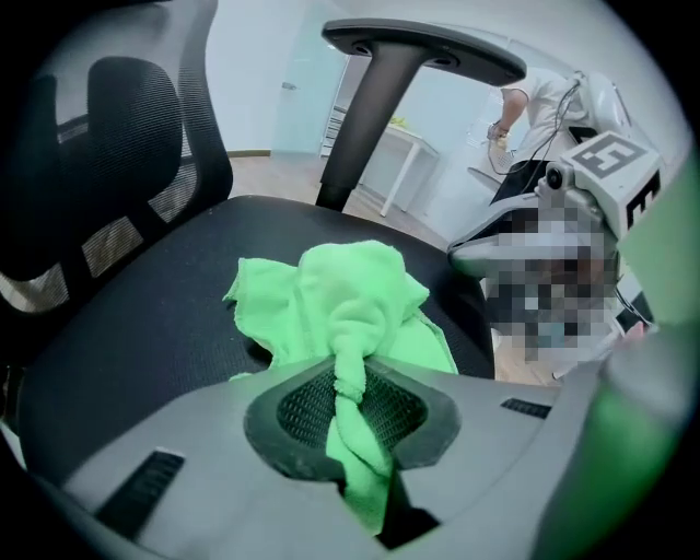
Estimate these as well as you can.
Input: what's the gap in depth from the cloth seen at [352, 399] to the white table seen at [415, 149]
Measure in centimetres. Just the number.
Output: 92.0
Input: Let me know the depth of the surface at [389, 391]. Measure in centimetres. Just the number.
Output: 7.5
Input: More than 86 centimeters between the camera and the surface at [358, 208]? (yes/no)
Output: yes
Input: Give the depth of the surface at [322, 165] relative to the camera. Measure in centimetres. Just the number.
Output: 211.5
Input: How much more depth does the surface at [415, 132] have than the surface at [387, 360] (centimetres)? Just the number.
Output: 127.7
Input: Compare the depth of the surface at [360, 161] and the surface at [205, 281]; which is closer to the camera?
Output: surface at [205, 281]
